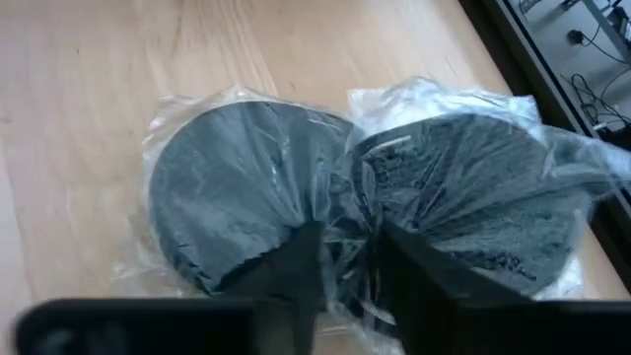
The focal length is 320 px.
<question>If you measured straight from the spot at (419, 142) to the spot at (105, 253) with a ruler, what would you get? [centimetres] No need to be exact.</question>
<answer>11</answer>
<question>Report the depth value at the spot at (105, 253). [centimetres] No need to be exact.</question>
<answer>10</answer>
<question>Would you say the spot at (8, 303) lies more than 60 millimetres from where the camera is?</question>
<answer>Yes.</answer>
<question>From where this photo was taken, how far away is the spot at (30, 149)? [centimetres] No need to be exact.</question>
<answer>10</answer>
